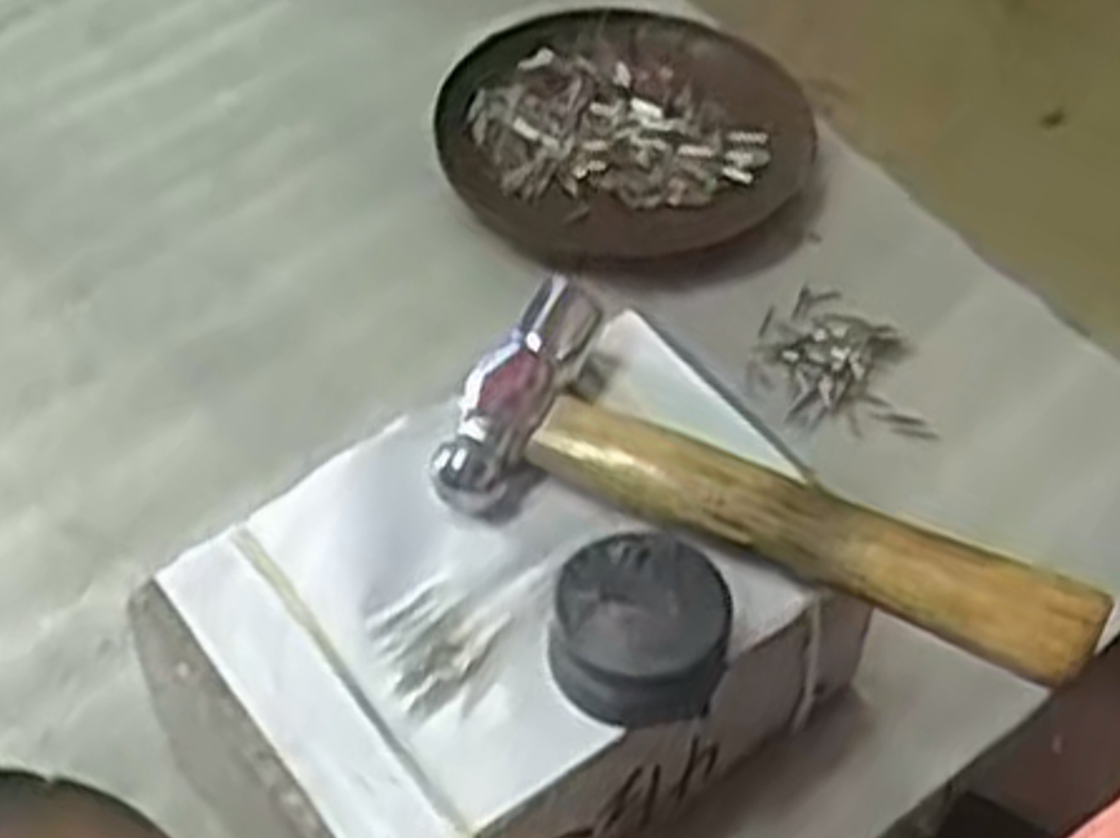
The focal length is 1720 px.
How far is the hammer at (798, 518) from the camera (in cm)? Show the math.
Edges: (493, 355), (1060, 685)
Actual size across the view ≈ 14.7 cm
Size in pixels = √((1060 - 493)² + (685 - 355)²) = 656 px
Distance = focal length · actual size / size in pixels = 1720 · 14.7 / 656 = 38.5 cm
